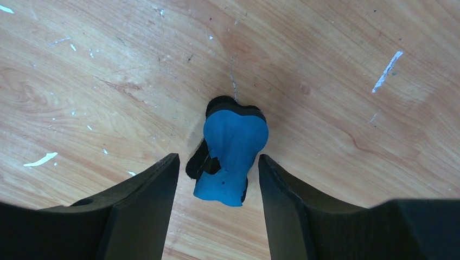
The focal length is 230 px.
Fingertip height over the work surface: 1.8 centimeters
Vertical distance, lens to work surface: 13.9 centimeters
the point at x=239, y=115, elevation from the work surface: 1.9 centimeters
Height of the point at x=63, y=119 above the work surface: 0.0 centimeters
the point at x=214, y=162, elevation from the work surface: 2.4 centimeters
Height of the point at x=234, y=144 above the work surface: 2.2 centimeters
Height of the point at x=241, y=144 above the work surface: 2.2 centimeters
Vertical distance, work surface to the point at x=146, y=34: 0.0 centimeters
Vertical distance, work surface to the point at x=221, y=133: 2.2 centimeters
